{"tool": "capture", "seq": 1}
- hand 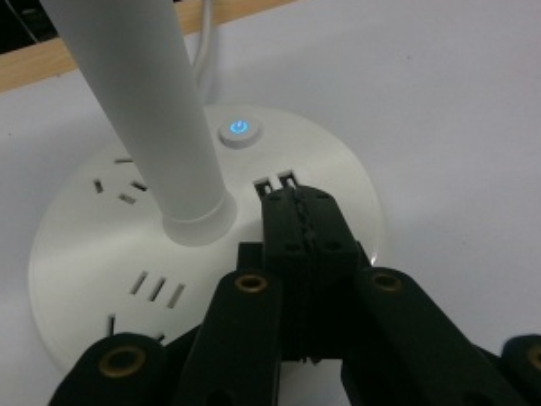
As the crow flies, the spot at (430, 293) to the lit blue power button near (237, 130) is 0.090 m.
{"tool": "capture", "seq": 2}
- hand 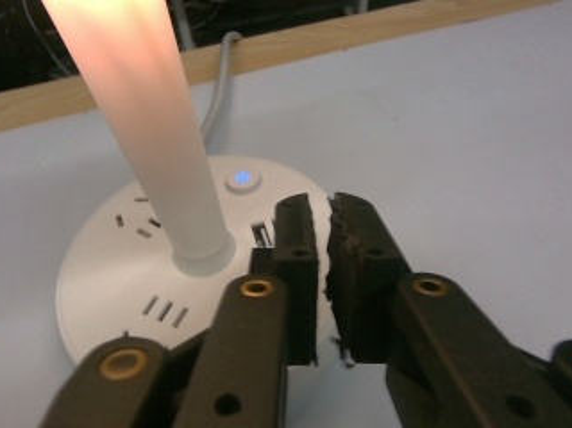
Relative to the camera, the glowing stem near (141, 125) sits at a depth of 0.096 m.
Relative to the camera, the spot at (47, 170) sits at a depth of 0.236 m.
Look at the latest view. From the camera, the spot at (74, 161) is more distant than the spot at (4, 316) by 0.067 m.
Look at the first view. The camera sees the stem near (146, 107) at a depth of 0.083 m.
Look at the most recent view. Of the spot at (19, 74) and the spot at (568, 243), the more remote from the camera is the spot at (19, 74).
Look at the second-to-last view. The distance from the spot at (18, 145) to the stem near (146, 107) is 0.168 m.
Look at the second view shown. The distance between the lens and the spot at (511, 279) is 0.171 m.
